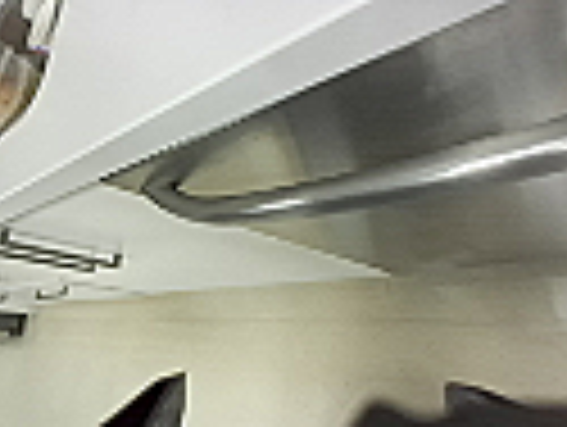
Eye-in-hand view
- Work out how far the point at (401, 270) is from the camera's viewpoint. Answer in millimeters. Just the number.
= 888
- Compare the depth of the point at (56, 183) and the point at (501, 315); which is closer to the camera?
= point at (56, 183)
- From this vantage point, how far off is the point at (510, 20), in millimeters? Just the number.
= 219
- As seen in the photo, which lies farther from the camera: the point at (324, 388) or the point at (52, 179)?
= point at (324, 388)
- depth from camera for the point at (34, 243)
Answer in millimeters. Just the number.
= 747
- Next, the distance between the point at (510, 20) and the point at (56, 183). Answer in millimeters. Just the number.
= 403
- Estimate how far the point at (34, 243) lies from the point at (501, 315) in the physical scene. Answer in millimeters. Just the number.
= 953
